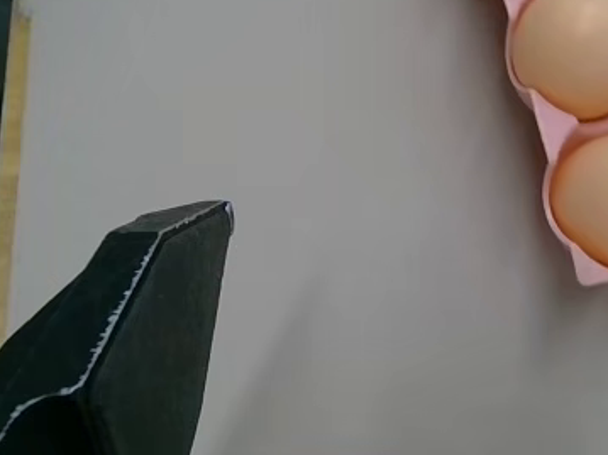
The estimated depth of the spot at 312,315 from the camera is 7.5 inches.
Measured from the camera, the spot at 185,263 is 3.3 inches away.
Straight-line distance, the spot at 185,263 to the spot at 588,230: 5.2 inches.
